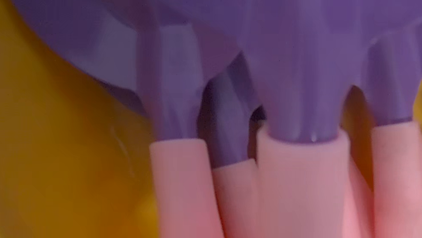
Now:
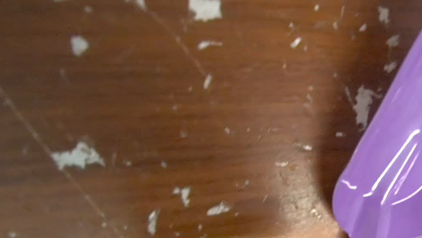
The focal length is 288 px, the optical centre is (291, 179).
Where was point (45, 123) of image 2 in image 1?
out of view
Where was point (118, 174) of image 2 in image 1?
out of view
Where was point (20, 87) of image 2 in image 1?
out of view
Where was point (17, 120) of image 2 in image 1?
out of view
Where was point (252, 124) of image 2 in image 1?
out of view
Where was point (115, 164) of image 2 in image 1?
out of view
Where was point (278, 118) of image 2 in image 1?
out of view
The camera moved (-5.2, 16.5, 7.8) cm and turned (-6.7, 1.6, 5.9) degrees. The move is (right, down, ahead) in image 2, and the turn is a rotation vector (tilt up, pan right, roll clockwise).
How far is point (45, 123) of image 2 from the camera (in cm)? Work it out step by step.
In image 1: out of view, so can't triangulate
Depth by eye ≈ 9.1 cm
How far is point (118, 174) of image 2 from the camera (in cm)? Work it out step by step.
In image 1: out of view, so can't triangulate
Depth by eye ≈ 10.2 cm
